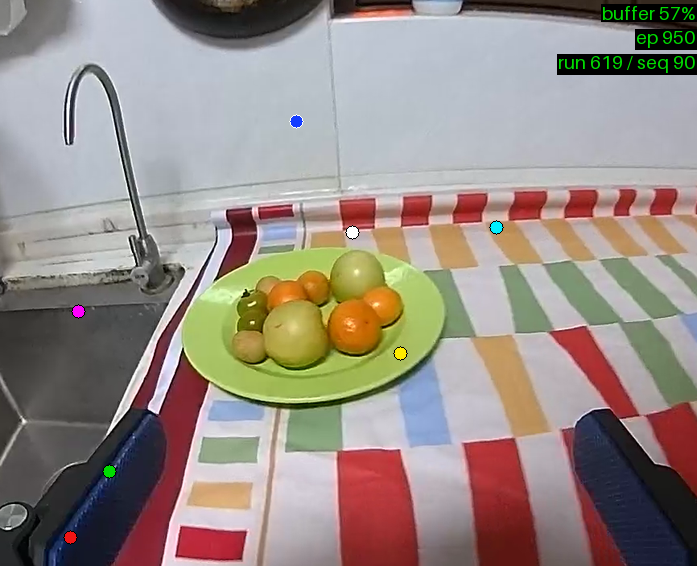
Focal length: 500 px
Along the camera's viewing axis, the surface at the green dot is 8 centimetres out.
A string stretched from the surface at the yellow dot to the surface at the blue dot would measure 32 centimetres.
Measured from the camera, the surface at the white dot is 58 centimetres away.
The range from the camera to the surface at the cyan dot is 57 centimetres.
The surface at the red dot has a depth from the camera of 7 centimetres.
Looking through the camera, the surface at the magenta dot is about 52 centimetres away.
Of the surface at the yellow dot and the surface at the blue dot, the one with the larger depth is the surface at the blue dot.
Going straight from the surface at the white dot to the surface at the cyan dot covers 17 centimetres.
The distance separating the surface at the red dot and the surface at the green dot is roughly 2 centimetres.
